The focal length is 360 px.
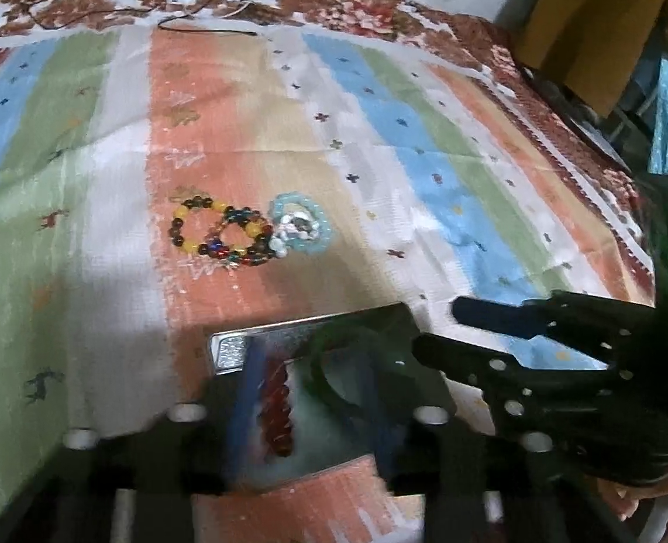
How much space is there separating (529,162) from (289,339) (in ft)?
2.27

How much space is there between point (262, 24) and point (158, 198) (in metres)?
0.56

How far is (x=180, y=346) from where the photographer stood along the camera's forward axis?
0.24m

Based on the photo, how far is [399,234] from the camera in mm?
387

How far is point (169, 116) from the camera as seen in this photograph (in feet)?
1.19

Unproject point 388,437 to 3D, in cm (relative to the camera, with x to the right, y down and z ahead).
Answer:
(1.3, 3.9, 7.7)

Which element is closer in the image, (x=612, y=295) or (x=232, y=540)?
(x=232, y=540)

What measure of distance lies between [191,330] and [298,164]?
0.23 meters

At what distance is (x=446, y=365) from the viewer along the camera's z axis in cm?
15.8

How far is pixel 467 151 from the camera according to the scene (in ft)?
1.87

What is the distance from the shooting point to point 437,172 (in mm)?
490

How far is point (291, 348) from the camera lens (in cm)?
21.2

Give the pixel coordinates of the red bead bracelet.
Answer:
[278,410]

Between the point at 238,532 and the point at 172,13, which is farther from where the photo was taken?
the point at 172,13

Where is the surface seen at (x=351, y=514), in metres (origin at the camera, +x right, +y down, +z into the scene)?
(0.015, 0.167, 0.207)

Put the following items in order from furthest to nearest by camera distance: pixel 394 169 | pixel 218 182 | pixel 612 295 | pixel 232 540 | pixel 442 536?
pixel 612 295 → pixel 394 169 → pixel 218 182 → pixel 232 540 → pixel 442 536

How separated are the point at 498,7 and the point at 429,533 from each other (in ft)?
5.32

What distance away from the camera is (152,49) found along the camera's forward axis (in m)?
0.45
